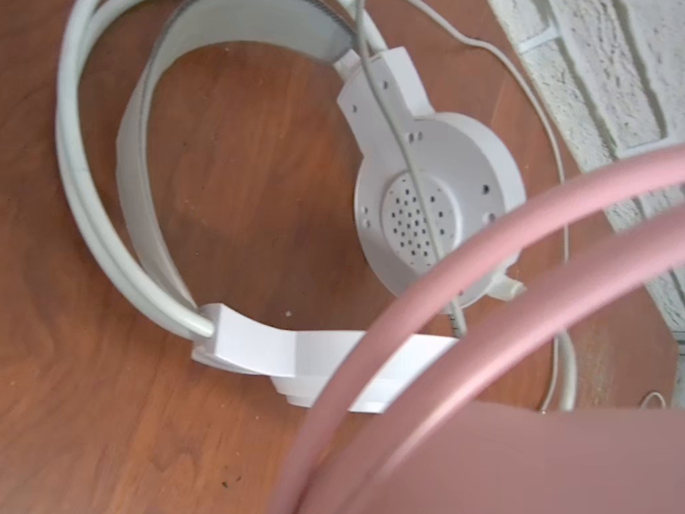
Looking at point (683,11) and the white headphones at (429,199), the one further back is point (683,11).
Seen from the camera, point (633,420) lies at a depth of 0.08 m.
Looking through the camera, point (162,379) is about 0.20 m away.
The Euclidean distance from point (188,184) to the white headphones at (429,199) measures 0.12 m.
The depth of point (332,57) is 0.26 m.
